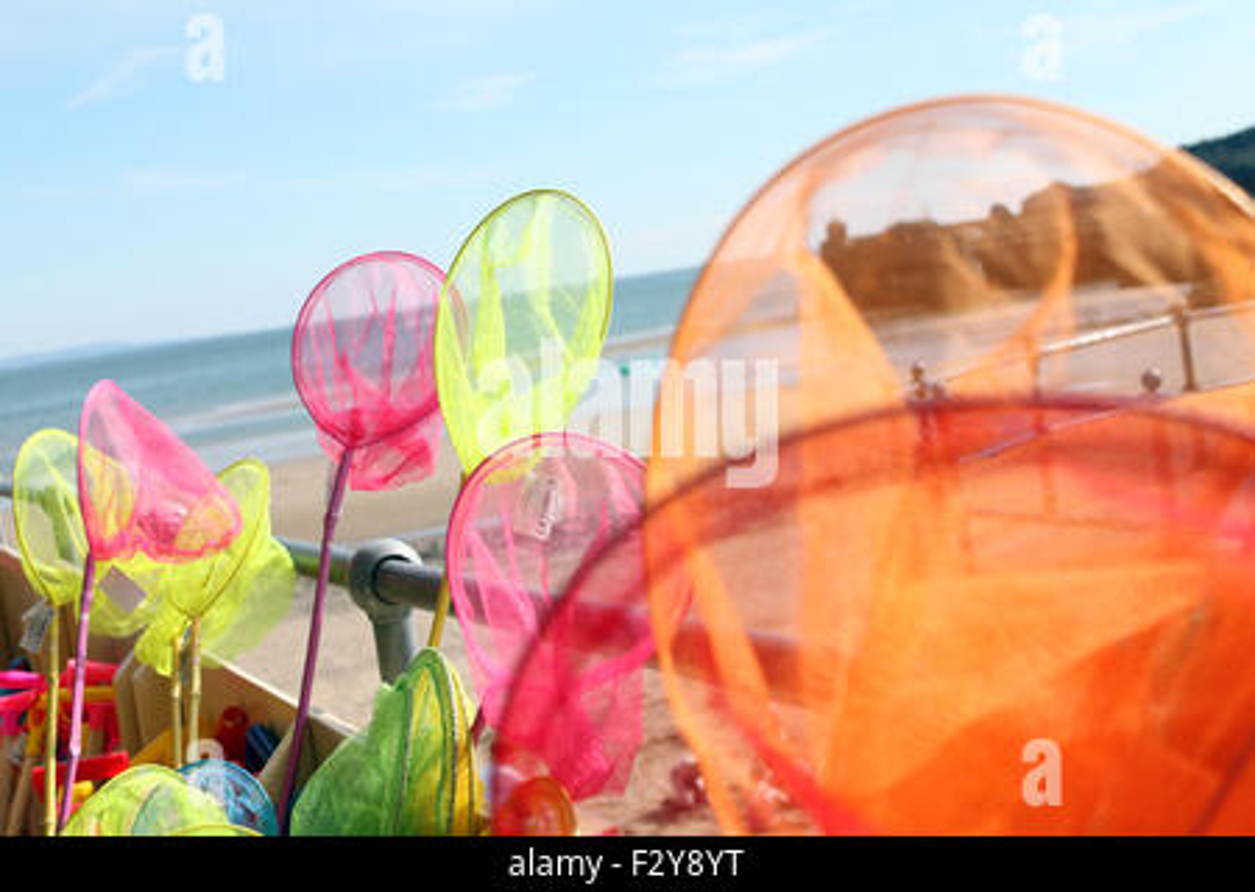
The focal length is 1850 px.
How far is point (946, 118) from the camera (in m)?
1.34
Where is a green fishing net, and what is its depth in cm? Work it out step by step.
Location: (520, 321)
Opposite edges: (469, 472), (561, 193)
Size in the image = √((561 - 469)² + (472 - 193)²) = 294 px
Actual size ≈ 31.9 cm
Distance from the camera = focal length × actual size / size in the image = 1850 × 31.9 / 294 = 200.7 cm
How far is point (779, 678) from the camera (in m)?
1.33
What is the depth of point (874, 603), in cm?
130.2
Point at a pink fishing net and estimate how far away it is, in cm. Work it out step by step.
Location: (522, 589)
Opposite edges: (531, 439), (575, 798)
Size in the image = √((575 - 531)² + (798 - 439)²) = 362 px
Actual size ≈ 35.0 cm
Distance from the camera = focal length × actual size / size in the image = 1850 × 35.0 / 362 = 178.9 cm
